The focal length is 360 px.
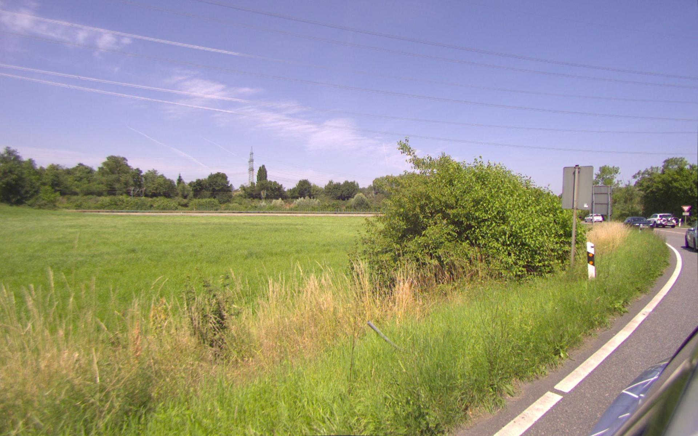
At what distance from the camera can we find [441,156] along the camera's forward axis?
40.3ft

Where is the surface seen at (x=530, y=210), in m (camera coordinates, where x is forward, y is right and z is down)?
(10.68, 5.52, -0.10)

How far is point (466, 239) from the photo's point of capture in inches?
356

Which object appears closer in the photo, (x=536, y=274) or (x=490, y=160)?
(x=536, y=274)

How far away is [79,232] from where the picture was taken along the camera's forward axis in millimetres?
32197

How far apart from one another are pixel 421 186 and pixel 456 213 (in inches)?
39.3

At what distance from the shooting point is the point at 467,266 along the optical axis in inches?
337

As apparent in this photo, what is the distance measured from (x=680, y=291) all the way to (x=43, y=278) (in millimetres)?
19050

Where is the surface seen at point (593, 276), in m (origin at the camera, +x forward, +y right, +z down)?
(7.32, 5.06, 1.23)

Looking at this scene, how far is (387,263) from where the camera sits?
9.09 metres

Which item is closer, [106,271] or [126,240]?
[106,271]

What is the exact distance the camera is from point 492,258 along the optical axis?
8.65 m

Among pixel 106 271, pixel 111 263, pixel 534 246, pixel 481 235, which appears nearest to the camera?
pixel 481 235

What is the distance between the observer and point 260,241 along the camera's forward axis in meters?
28.4

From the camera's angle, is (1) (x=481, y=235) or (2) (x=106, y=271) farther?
(2) (x=106, y=271)

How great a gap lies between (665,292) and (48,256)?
24.1 m

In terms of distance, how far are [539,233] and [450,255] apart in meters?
3.84

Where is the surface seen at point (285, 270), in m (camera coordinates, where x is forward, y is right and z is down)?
(16.50, -2.68, 2.49)

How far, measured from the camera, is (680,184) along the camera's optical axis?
44387 mm

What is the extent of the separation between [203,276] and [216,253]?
5.44m

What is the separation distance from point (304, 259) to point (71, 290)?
10.7 metres

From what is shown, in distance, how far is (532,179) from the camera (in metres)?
11.8

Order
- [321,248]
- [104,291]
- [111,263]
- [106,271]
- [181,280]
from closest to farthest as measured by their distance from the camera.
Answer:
[104,291], [181,280], [106,271], [111,263], [321,248]
